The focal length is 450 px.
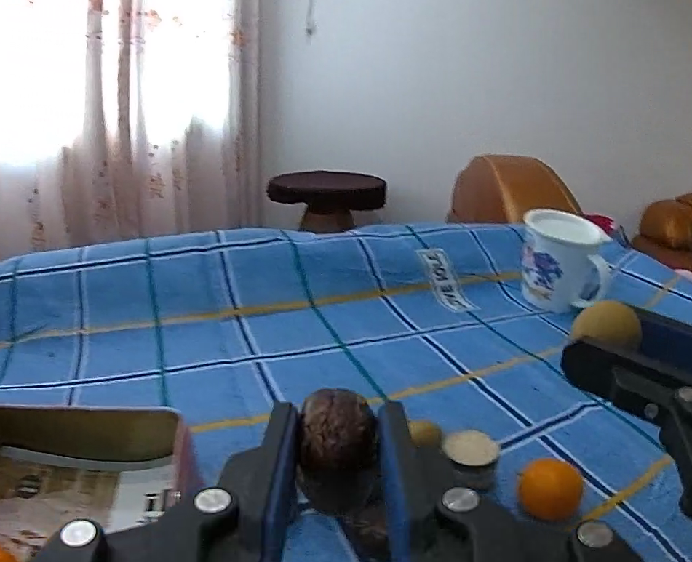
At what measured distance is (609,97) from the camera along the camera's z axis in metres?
2.148

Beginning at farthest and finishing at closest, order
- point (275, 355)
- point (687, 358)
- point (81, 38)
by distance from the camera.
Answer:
1. point (81, 38)
2. point (275, 355)
3. point (687, 358)

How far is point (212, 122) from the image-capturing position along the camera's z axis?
2.023m

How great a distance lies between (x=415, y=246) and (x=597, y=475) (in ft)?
1.085

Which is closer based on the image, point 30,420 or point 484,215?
point 30,420

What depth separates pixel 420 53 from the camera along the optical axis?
7.477 feet

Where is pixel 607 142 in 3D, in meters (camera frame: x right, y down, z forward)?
(1.561, -0.849, 2.244)

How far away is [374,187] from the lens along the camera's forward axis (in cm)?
212.8

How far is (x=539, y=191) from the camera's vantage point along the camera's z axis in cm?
136.6

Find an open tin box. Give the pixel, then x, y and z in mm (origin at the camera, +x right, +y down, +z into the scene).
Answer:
[60, 414], at (-167, 76, 212)

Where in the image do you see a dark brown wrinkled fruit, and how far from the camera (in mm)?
(337, 451), 106 mm

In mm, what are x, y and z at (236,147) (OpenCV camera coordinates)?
(-582, -715, 2255)

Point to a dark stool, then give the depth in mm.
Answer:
[327,193], 2097 mm

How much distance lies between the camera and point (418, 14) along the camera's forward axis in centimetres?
219.7

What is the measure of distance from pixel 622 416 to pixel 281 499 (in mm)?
312

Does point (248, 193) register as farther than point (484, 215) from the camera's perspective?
Yes

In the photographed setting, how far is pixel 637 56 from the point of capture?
201.3cm

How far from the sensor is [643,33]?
1.948 metres

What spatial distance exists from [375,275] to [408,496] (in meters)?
0.404

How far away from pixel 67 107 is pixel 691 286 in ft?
5.025
